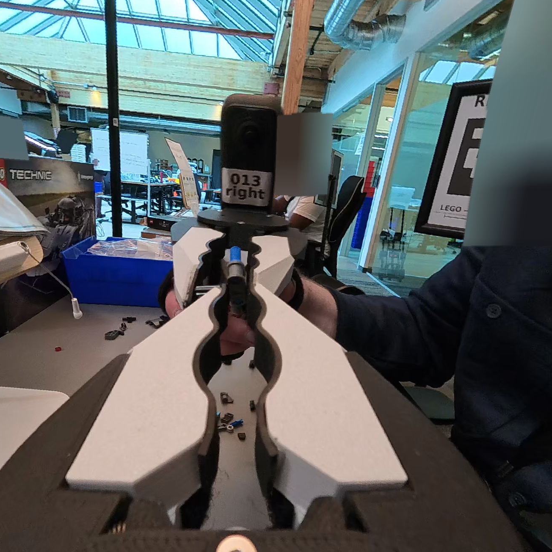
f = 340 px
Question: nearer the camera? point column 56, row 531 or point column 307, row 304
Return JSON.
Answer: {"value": "point column 56, row 531"}

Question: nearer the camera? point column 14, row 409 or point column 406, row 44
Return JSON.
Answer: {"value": "point column 14, row 409"}

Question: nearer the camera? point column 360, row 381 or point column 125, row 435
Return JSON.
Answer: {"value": "point column 125, row 435"}

